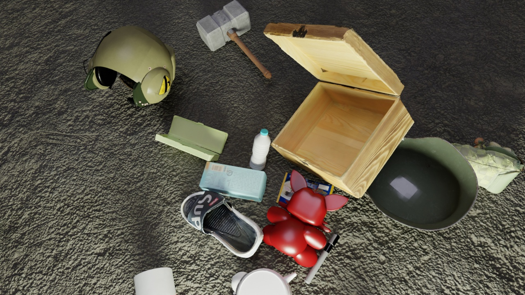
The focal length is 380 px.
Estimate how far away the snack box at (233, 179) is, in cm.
102.9
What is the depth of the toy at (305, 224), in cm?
91.9
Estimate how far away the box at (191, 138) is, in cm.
109.0
